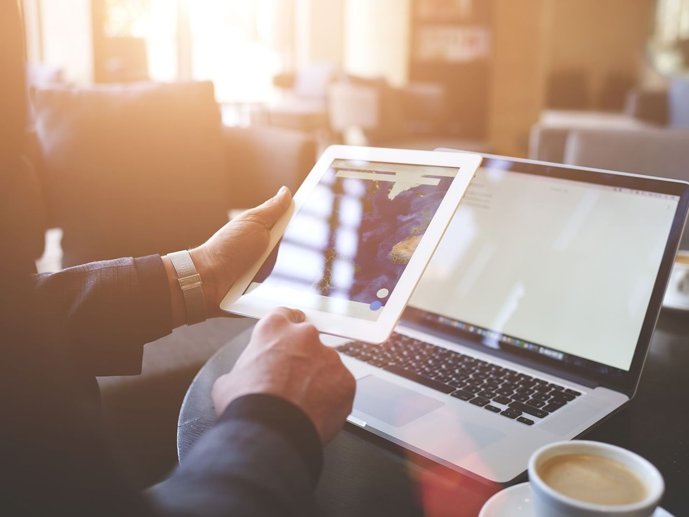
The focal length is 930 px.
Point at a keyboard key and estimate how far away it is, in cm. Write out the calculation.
Location: (420, 379)
Edges: (386, 367), (454, 390)
Span in the image = √((454 − 386)² + (390 − 367)²) = 72 px
Actual span ≈ 7.1 cm
Distance = focal length × actual span / span in the image = 930 × 7.1 / 72 = 91.7 cm
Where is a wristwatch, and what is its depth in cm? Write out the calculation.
Location: (189, 286)
Edges: (180, 251), (200, 322)
Span in the image = √((200 − 180)² + (322 − 251)²) = 74 px
Actual span ≈ 7.2 cm
Distance = focal length × actual span / span in the image = 930 × 7.2 / 74 = 90.5 cm
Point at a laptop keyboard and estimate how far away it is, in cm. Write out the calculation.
Location: (464, 378)
Edges: (338, 346), (565, 404)
Span in the image = √((565 − 338)² + (404 − 346)²) = 234 px
Actual span ≈ 23.4 cm
Distance = focal length × actual span / span in the image = 930 × 23.4 / 234 = 93.0 cm
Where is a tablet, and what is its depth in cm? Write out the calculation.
Location: (357, 238)
Edges: (256, 317), (472, 154)
Span in the image = √((472 − 256)² + (317 − 154)²) = 271 px
Actual span ≈ 26.0 cm
Distance = focal length × actual span / span in the image = 930 × 26.0 / 271 = 89.2 cm
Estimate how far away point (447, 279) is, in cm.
104.4
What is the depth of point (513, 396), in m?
0.89
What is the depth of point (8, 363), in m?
0.68
